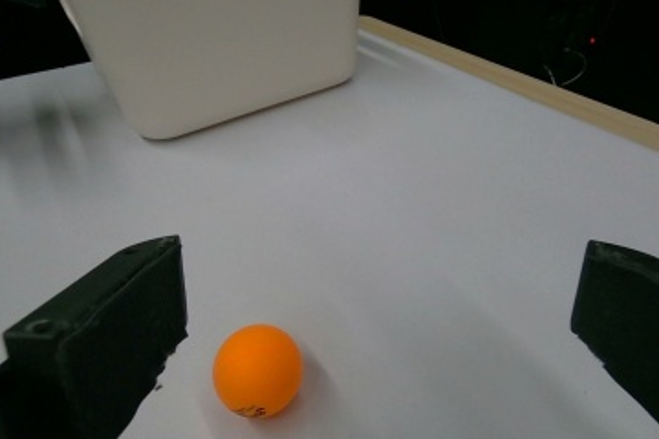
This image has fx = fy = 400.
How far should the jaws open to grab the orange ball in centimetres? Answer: 3.8 cm
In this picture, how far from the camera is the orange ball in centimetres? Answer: 16.6 cm
